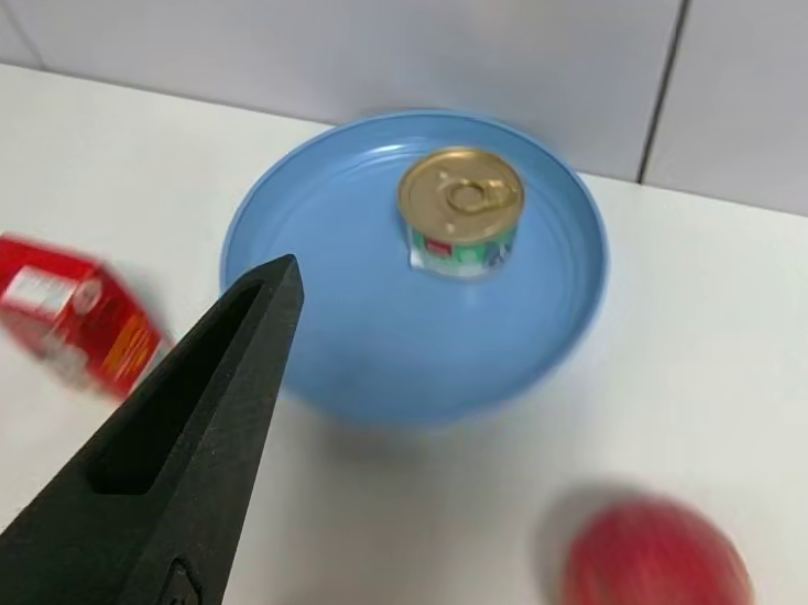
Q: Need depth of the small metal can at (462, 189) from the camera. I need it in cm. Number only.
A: 37.5
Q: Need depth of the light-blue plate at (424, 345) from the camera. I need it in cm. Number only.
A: 36.9
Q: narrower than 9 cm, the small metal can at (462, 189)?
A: yes
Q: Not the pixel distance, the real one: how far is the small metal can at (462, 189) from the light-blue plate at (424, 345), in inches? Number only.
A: 3.3
